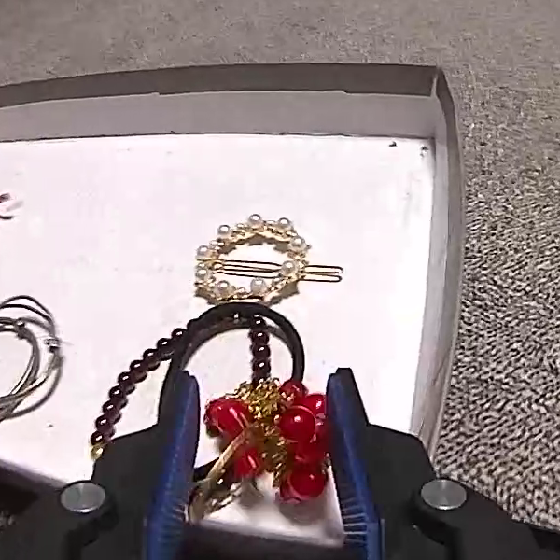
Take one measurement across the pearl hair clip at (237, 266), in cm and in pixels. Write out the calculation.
Real size ≈ 4.0 cm
Endpoints: (195, 280), (306, 244)
Size in the image = √((306 − 195)² + (280 − 244)²) = 117 px
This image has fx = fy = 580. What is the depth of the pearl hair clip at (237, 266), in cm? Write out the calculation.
Distance from the camera = focal length × real size / size in the image = 580 × 4.0 / 117 = 19.8 cm
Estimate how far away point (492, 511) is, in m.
0.072
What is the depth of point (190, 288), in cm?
19.7
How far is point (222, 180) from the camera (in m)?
0.240
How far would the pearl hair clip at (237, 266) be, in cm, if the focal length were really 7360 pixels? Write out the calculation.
Distance from the camera = focal length × real size / size in the image = 7360 × 4.0 / 117 = 251.6 cm
